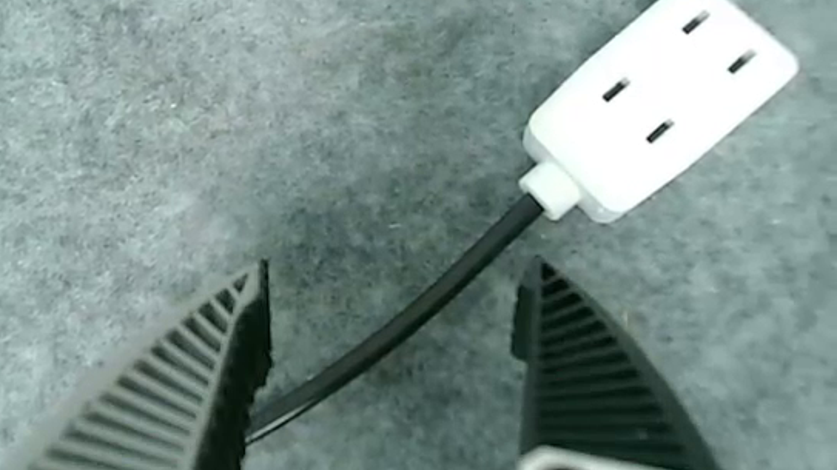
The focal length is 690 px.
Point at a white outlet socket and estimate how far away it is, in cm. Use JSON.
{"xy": [660, 97], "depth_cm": 14.4}
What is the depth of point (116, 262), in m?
0.175
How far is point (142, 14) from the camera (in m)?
0.193
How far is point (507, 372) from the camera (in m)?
0.154
